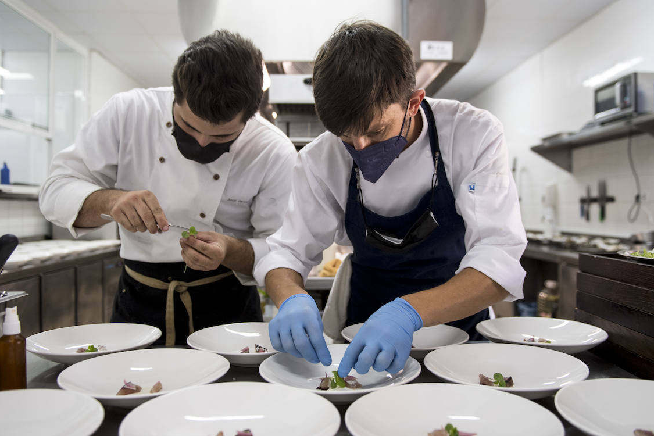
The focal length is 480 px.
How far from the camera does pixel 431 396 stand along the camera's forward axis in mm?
907

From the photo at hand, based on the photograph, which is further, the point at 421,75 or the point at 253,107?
the point at 421,75

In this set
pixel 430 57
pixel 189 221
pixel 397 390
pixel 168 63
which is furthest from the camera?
pixel 168 63

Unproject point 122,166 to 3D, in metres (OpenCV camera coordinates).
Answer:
(-0.78, -0.20, 1.85)

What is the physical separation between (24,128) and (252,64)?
3.97 meters

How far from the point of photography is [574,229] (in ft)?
16.3

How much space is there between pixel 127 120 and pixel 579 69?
178 inches

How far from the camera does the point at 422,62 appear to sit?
259 centimetres

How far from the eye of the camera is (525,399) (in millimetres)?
850

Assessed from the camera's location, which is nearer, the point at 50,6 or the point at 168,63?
the point at 50,6

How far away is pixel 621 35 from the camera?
411 centimetres

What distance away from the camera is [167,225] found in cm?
148

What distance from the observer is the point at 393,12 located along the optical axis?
2606 millimetres

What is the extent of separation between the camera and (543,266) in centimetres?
480

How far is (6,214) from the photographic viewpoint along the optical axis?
14.4 feet

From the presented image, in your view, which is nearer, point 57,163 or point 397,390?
point 397,390

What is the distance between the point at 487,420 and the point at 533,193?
5.70m

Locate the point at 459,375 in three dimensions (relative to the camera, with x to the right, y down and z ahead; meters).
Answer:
(0.29, 0.35, 1.07)

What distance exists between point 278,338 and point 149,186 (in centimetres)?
97

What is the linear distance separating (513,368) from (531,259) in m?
4.13

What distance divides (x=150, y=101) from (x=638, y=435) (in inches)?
70.9

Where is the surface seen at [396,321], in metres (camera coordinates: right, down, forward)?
(0.16, 0.24, 1.10)

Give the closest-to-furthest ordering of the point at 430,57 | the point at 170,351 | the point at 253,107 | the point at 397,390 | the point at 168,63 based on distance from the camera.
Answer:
the point at 397,390 < the point at 170,351 < the point at 253,107 < the point at 430,57 < the point at 168,63
